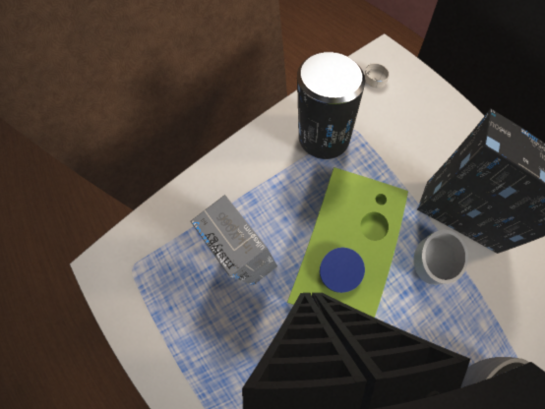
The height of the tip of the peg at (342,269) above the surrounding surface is 0.4 inches.
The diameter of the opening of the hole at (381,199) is 0.5 inches.
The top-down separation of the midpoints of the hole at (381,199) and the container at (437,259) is 3.9 inches.
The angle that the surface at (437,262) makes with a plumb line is 90 deg.
